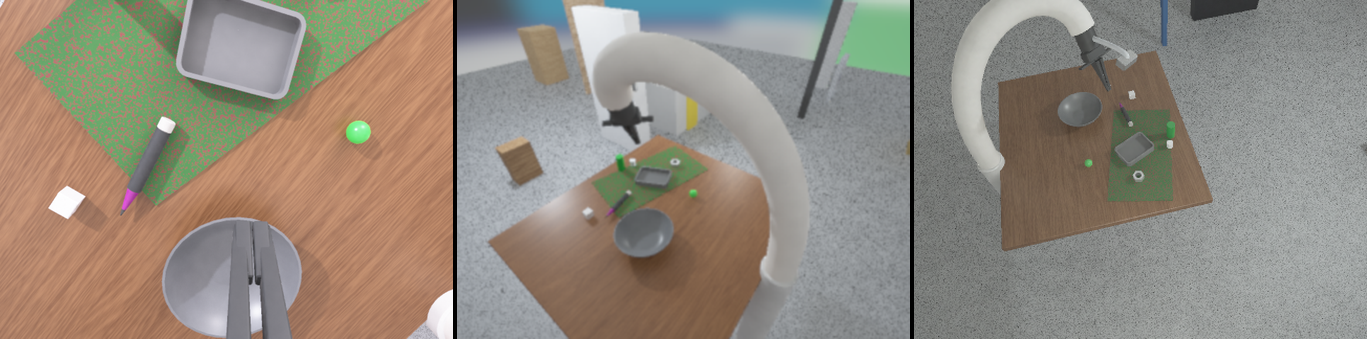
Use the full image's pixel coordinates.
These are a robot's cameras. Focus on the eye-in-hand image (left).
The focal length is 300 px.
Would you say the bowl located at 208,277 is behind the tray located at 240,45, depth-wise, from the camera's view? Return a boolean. true
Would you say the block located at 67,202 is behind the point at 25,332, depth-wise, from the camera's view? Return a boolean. false
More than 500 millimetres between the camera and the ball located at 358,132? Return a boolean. false
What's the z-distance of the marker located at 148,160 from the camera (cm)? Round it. Roughly 33 centimetres from the viewpoint.
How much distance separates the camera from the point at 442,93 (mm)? Maybe 354 millimetres.
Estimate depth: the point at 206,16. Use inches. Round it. The point at 206,16 sits about 12 inches away.
